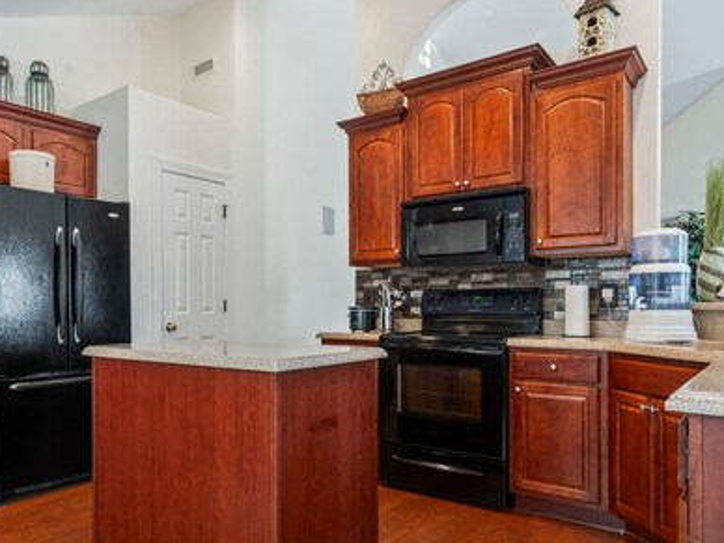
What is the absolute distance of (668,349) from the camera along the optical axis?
8.45 ft

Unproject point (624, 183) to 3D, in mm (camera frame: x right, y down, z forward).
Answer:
(1304, -435, 3246)

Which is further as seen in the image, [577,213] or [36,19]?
[36,19]

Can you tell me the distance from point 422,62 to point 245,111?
1509 mm

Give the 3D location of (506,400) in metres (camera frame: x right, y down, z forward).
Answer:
(0.73, 0.67, 3.14)

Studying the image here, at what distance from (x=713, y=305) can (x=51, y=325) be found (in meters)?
3.48

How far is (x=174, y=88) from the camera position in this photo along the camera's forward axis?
16.6ft

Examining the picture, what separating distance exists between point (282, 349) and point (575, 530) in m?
1.80

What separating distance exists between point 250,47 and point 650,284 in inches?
135

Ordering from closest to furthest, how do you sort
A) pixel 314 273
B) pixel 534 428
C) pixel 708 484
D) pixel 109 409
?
pixel 708 484 < pixel 109 409 < pixel 534 428 < pixel 314 273

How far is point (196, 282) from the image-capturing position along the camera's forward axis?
4.40 metres

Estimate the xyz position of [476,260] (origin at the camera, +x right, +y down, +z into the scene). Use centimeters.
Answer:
(63, -6, 351)

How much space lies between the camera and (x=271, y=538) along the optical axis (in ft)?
5.95

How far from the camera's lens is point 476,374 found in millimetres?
3208

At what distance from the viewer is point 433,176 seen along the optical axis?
3696mm

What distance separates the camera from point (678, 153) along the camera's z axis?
266 inches

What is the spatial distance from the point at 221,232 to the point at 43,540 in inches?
105

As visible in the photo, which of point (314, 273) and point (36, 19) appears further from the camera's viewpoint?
point (314, 273)

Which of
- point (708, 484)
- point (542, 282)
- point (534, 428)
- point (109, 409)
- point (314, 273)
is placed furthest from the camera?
point (314, 273)

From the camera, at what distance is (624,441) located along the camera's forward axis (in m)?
2.79

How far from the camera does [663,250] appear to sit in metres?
3.02

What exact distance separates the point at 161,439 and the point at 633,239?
8.00 feet

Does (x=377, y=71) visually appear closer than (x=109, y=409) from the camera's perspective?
No
